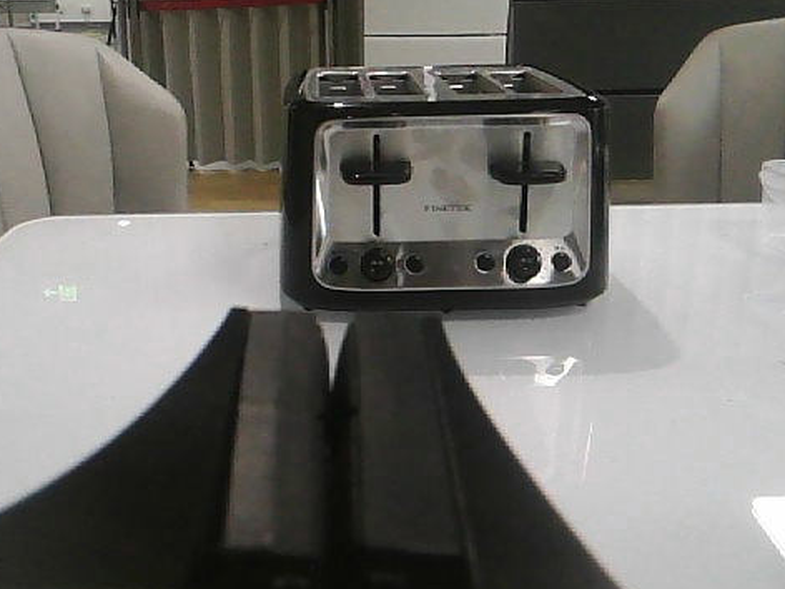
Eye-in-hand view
Query: Guess how far the toaster is from the lens.
Result: 63.0 centimetres
Query: The toaster less wide than 10 centimetres? Yes or no?
Result: no
